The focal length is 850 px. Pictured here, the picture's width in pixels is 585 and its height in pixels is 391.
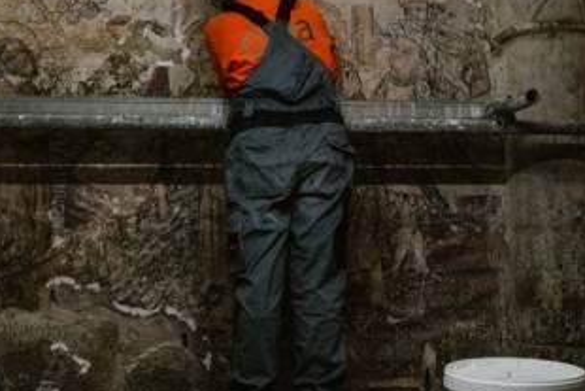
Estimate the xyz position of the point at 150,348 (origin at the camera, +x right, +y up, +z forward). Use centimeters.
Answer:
(-75, -79, 446)

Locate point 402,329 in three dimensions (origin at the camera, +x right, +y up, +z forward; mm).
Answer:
(576, -697, 4566)

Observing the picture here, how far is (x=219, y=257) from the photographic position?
4478 mm

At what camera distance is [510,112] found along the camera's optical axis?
13.0ft

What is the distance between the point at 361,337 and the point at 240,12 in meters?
1.83

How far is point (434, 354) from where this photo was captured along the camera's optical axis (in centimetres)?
457

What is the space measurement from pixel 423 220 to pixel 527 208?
53cm

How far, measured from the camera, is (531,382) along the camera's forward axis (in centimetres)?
277

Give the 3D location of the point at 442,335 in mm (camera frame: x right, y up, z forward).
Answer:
(785, -727, 4584)

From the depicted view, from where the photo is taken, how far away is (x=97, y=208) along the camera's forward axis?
174 inches

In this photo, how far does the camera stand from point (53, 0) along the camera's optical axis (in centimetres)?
444

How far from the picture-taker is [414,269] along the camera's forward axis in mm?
4580

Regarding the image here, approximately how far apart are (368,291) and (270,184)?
1140 mm

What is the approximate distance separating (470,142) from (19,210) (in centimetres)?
242

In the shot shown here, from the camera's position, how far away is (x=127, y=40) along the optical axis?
14.7 feet

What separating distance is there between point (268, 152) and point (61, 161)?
131cm

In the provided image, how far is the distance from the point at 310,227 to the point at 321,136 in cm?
40

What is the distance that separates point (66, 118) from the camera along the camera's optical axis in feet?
12.5
